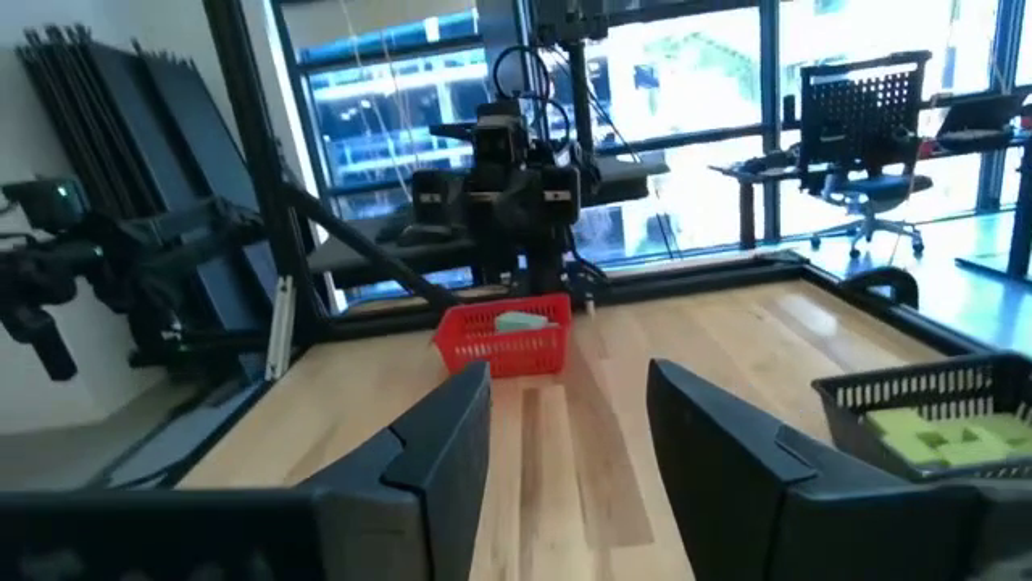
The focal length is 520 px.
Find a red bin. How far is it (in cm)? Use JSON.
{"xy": [503, 338], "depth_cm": 56.5}
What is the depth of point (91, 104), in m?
2.174
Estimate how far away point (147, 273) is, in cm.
78.4
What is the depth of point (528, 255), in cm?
76.0
